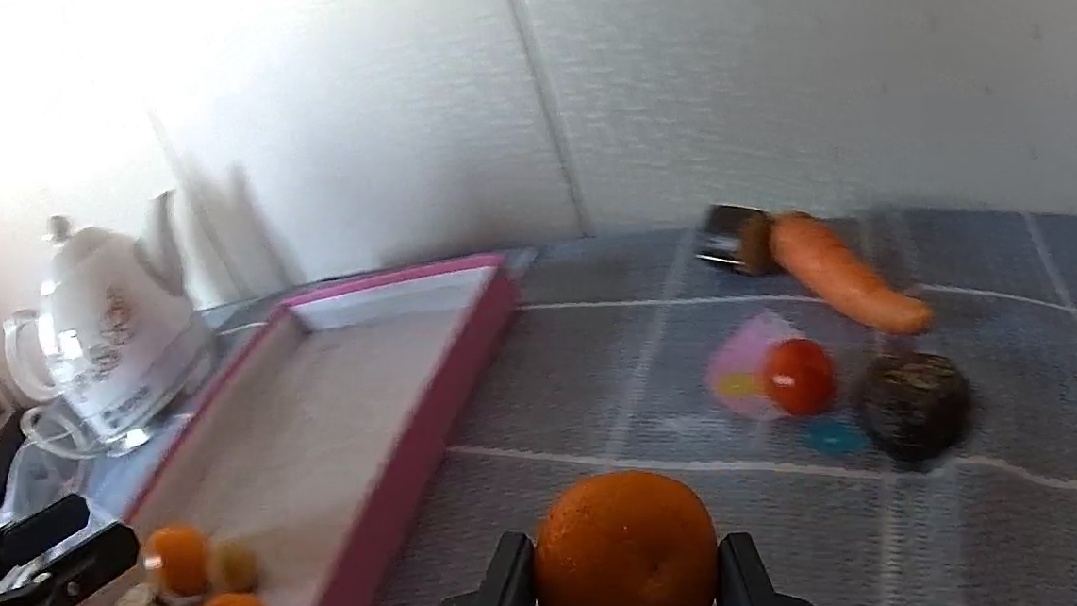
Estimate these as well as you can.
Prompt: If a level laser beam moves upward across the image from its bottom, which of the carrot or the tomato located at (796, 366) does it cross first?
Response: the tomato

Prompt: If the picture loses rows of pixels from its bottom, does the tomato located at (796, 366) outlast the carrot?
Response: no

